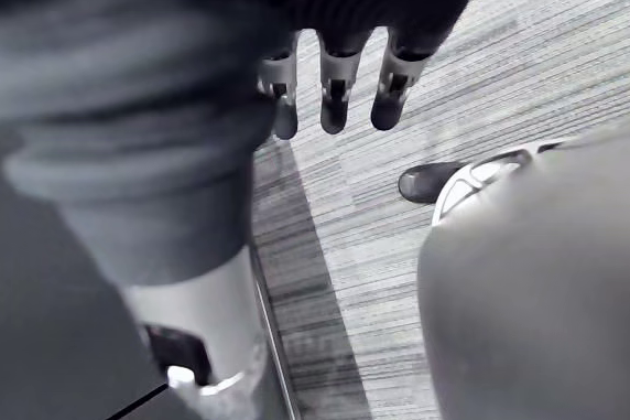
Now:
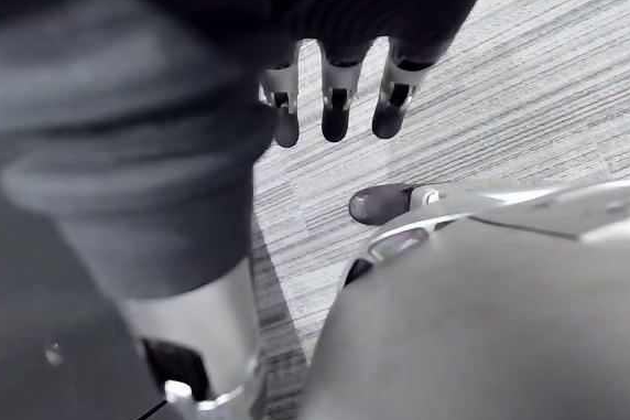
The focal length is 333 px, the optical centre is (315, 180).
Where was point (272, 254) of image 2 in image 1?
[317, 226]
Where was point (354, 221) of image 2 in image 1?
[402, 198]
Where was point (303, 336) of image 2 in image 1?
[344, 307]
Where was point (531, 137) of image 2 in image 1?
[605, 118]
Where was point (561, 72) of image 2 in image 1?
out of view
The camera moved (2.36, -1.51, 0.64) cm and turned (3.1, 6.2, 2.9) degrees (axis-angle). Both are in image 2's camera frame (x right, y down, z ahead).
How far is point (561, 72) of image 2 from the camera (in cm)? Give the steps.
Match in image 1: out of view, so can't triangulate
Estimated depth ≈ 53.7 cm
